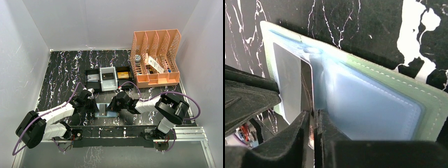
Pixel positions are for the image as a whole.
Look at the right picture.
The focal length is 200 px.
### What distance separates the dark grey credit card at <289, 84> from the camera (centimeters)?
Somewhere near 17.4 cm.

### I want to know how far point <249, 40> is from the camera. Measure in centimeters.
Roughly 22.3 cm from the viewpoint.

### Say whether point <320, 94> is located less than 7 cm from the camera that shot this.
no

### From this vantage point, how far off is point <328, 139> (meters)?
The depth is 0.084 m.

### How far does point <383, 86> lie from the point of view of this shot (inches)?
The camera is 4.2 in from point <383, 86>.

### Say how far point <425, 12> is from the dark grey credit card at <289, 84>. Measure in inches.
About 4.8 in apart.

